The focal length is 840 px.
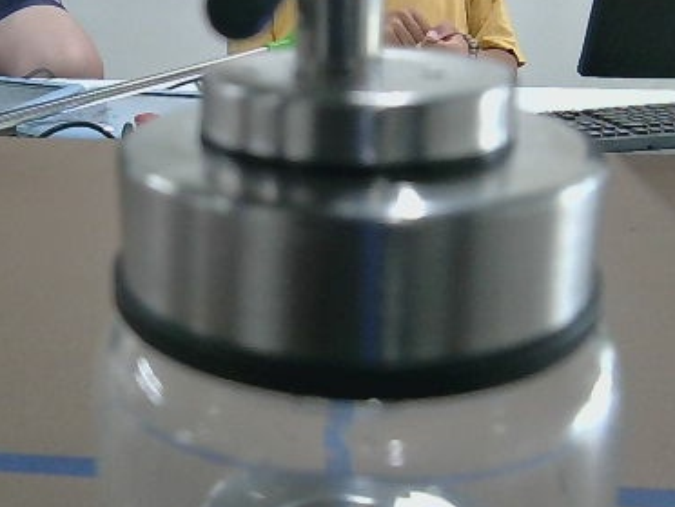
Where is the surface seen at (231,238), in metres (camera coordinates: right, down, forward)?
(-0.012, -0.002, 0.093)

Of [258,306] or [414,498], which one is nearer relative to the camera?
[258,306]

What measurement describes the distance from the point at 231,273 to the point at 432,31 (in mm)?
1361

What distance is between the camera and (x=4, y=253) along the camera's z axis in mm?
454

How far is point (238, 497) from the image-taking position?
14.3 centimetres

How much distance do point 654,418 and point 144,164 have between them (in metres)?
0.295

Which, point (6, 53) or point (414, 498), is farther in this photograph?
point (6, 53)

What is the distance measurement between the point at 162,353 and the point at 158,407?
50mm

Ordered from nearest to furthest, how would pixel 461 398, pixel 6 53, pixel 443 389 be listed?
1. pixel 443 389
2. pixel 461 398
3. pixel 6 53

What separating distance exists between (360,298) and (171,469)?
0.241ft

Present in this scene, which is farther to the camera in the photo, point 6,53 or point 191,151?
point 6,53

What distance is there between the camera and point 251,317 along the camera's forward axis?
0.100 m

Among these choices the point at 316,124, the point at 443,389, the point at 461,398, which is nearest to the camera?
the point at 316,124

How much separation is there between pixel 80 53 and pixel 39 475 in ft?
4.241

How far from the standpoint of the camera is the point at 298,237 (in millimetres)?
92

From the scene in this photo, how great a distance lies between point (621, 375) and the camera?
370 millimetres

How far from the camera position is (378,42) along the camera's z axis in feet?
0.291

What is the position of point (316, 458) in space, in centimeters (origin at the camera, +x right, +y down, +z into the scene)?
(-0.4, 3.4, 14.0)

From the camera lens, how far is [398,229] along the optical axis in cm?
9.5

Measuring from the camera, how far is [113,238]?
0.478 m

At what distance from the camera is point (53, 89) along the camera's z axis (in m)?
1.103

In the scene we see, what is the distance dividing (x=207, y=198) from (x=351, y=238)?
0.054 feet

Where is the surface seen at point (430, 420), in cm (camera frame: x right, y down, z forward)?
(1.8, 3.2, 16.4)
